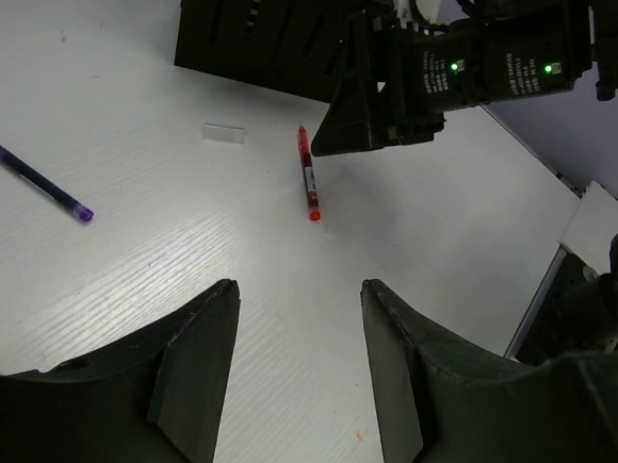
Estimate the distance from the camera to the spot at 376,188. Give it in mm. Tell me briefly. Somewhere near 448 mm.
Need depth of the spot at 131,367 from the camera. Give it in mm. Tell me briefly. Its depth is about 71 mm.
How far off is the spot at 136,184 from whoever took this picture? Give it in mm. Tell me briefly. Close to 343 mm.
